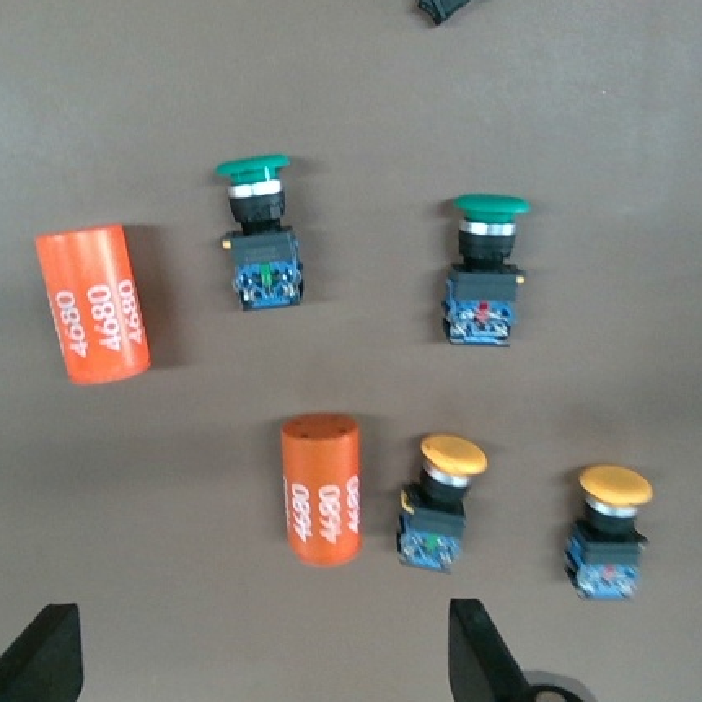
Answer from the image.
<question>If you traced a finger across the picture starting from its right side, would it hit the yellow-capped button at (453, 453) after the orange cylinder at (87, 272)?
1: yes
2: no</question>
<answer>2</answer>
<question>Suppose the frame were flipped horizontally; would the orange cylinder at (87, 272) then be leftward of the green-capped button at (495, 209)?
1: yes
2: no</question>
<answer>2</answer>
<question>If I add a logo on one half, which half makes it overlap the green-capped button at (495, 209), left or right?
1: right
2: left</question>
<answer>1</answer>
